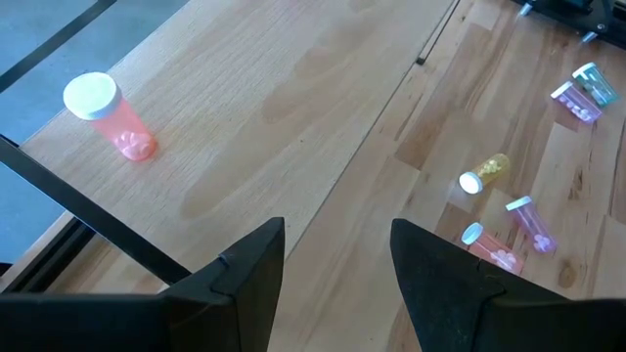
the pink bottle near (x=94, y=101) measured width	0.025 m
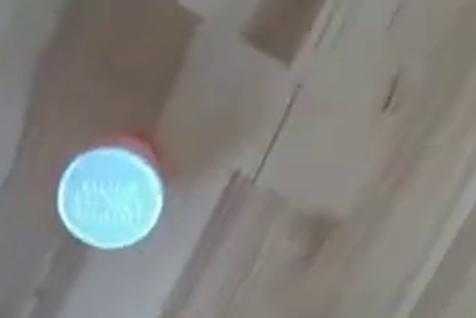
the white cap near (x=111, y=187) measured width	0.027 m
